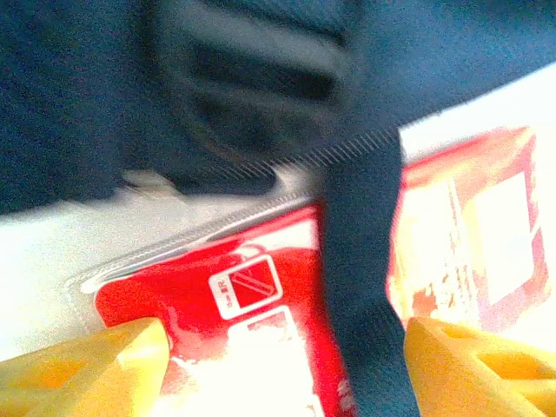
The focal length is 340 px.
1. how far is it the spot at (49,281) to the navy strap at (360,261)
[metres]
0.083 m.
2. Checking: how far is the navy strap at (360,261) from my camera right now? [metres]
0.105 m.
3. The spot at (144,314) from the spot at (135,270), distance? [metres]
0.012 m.
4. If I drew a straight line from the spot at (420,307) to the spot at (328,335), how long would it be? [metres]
0.040 m.
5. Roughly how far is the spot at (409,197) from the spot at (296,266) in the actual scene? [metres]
0.047 m.
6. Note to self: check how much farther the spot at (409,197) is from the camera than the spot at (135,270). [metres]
0.030 m.
